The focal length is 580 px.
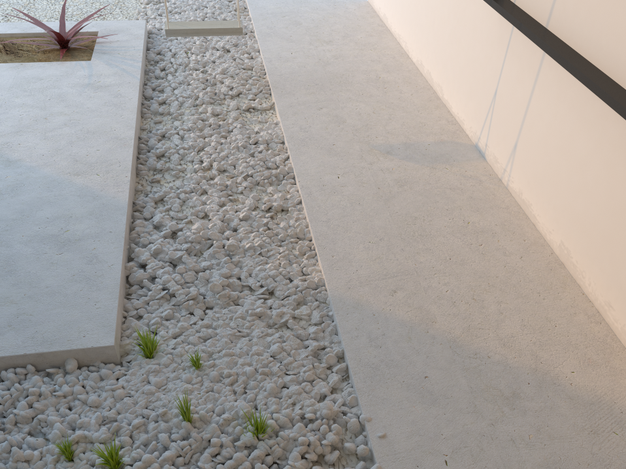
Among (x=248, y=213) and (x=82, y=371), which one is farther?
(x=248, y=213)

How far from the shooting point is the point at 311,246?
8.73ft

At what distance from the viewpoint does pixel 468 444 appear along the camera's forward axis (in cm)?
183

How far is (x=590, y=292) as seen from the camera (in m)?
2.40

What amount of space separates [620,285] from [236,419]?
1540 millimetres

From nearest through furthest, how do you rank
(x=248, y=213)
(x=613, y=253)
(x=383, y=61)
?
(x=613, y=253)
(x=248, y=213)
(x=383, y=61)

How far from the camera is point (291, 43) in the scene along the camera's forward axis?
14.9ft

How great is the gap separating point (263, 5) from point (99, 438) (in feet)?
14.2

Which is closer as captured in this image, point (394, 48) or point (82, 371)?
point (82, 371)

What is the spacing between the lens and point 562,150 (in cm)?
256

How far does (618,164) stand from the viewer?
2.21 m

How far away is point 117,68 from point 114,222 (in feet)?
5.63

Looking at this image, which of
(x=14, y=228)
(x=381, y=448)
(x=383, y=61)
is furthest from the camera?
(x=383, y=61)

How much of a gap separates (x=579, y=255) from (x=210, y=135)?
211 centimetres

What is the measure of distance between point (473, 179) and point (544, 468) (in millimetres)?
1693

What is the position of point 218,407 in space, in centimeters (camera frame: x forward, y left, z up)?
(192, 32, -59)

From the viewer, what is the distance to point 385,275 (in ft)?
8.11

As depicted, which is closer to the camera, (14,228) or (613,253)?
(613,253)

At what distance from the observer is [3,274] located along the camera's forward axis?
2.30m

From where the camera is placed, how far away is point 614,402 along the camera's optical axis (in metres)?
1.98

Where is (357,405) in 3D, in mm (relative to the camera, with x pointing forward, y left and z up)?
(1970, -157, -597)

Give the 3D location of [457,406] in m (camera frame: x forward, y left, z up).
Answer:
(1.95, -0.50, -0.59)

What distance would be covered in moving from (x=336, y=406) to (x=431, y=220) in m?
1.18
